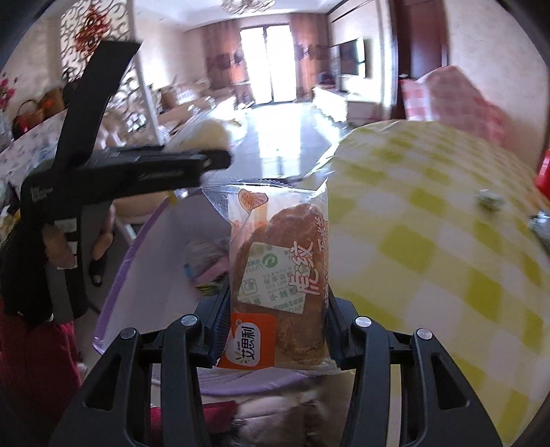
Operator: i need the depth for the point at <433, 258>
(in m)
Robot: About 0.184 metres from the camera.
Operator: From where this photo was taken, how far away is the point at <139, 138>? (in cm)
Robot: 129.3 centimetres.
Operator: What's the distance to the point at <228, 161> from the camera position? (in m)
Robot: It's 0.188 metres away.
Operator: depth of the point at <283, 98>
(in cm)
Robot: 445.5 centimetres.
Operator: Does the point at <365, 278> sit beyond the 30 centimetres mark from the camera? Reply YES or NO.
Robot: NO
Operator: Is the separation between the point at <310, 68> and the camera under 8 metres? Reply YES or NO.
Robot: YES
